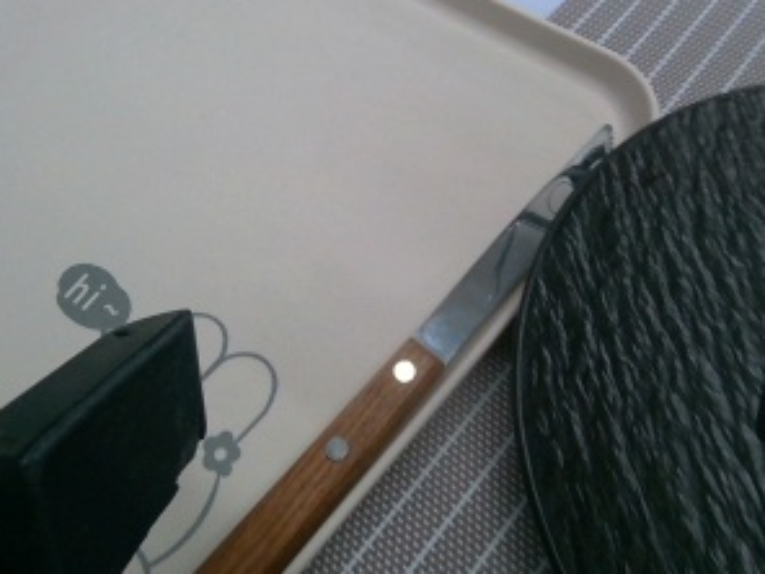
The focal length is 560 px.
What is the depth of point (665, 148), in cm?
17.2
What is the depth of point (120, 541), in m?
0.07
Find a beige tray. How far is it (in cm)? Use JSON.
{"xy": [272, 146], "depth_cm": 20.9}
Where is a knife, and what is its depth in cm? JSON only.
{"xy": [239, 572], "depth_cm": 13.4}
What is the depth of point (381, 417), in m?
0.15
